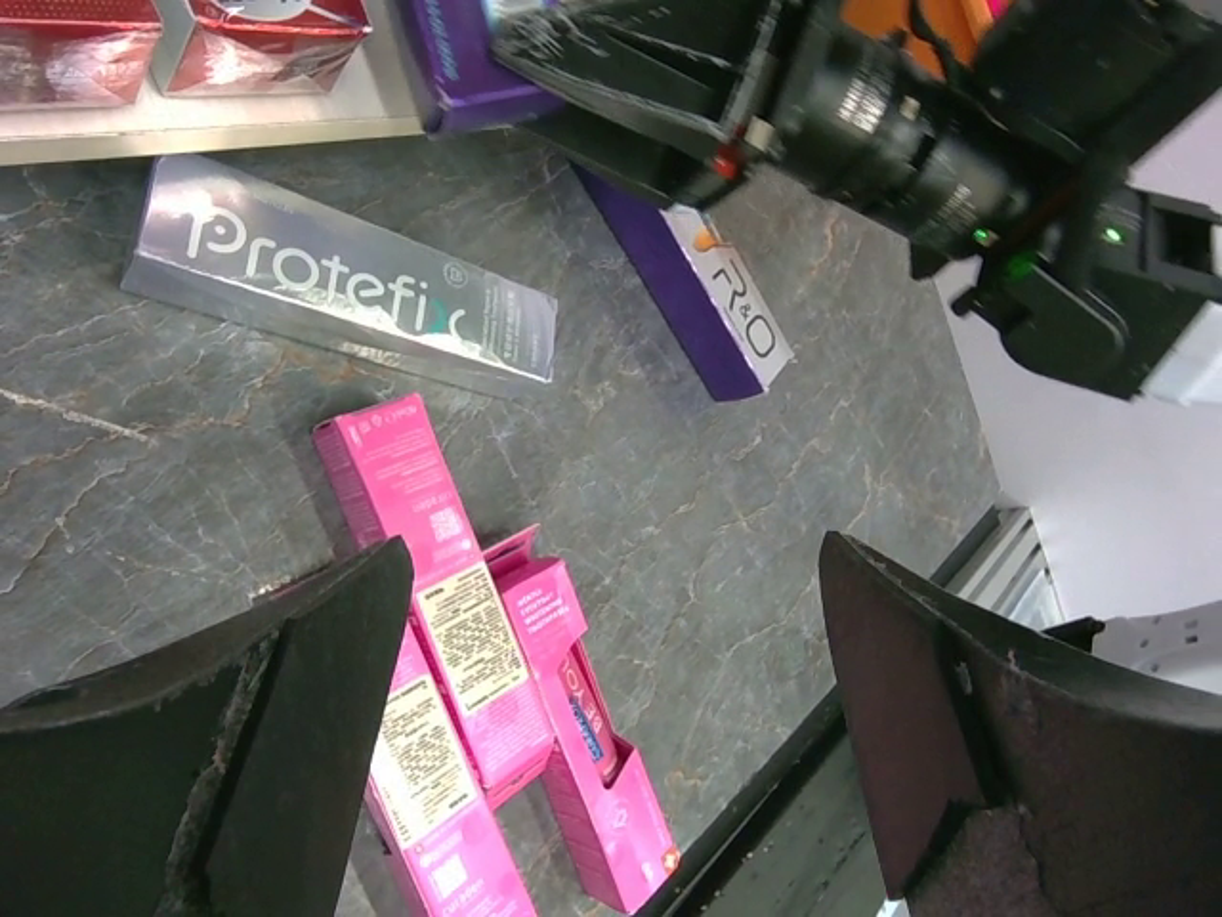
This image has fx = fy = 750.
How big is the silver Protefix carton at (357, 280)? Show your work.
True span ≈ 16.5 cm
Endpoints: (143, 218), (554, 337)
Apparent span = √((554 - 143)² + (337 - 218)²) = 428 px
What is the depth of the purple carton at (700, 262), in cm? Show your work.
True span ≈ 5.3 cm
Endpoints: (651, 292), (728, 246)
Apparent span = √((728 - 651)² + (292 - 246)²) = 90 px
Distance from the camera = focal length × true span / apparent span = 750 × 5.3 / 90 = 44.2 cm
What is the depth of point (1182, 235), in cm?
28.4
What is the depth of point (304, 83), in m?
0.252
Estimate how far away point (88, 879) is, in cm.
6.5
